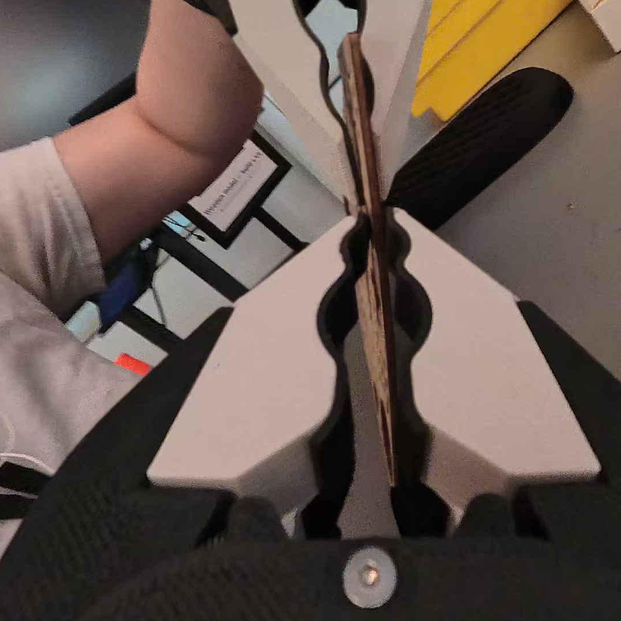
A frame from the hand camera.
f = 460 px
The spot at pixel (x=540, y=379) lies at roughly 7.5 centimetres from the camera.
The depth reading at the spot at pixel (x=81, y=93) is 140.3 centimetres.
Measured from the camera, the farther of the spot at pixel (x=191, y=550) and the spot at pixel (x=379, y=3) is the spot at pixel (x=379, y=3).
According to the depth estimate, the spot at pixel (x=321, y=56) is 13.1 centimetres from the camera.
